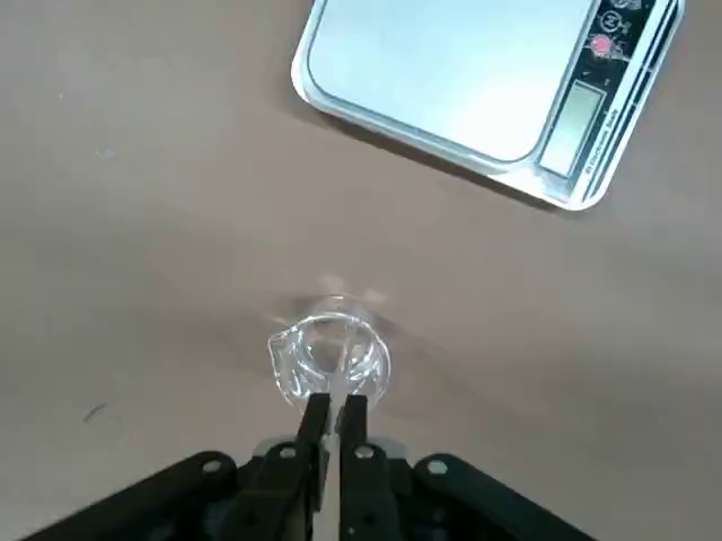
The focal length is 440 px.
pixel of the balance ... 485,79
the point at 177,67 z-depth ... 273 mm
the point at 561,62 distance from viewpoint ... 245 mm
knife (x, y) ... Not in this picture
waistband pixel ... Not in this picture
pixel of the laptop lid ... Not in view
